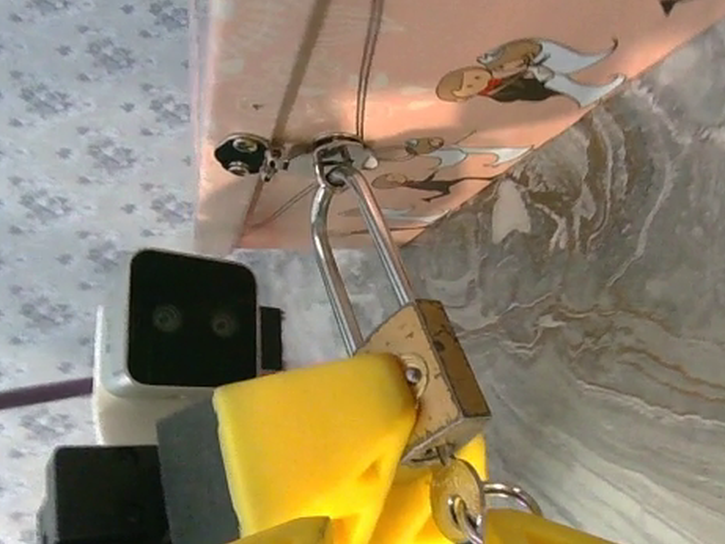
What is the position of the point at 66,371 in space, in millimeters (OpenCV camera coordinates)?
(-313, 107, 664)

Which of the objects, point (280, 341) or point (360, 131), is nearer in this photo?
point (360, 131)

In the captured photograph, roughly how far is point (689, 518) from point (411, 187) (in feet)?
0.376

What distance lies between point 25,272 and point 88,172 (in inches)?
5.01

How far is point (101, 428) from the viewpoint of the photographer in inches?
7.23

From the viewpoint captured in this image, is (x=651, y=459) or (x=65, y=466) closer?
(x=651, y=459)

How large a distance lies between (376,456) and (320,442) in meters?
0.011

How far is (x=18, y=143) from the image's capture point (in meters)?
0.686

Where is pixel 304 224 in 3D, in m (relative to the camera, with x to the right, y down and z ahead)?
(-0.020, -0.016, 0.216)

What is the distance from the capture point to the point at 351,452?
0.108 meters

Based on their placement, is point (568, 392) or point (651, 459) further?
point (568, 392)

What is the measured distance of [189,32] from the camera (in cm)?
75.6

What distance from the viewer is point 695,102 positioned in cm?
11.2

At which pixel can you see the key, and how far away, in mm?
[452, 508], 117 mm

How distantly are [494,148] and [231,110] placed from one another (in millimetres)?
69

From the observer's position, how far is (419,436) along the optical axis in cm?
11.0

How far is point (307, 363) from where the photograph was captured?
0.467m

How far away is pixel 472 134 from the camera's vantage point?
15.2 cm
